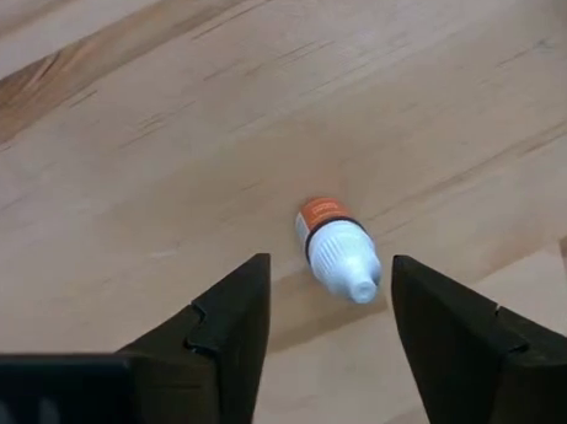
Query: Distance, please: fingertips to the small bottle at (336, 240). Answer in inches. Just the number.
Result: 0.6
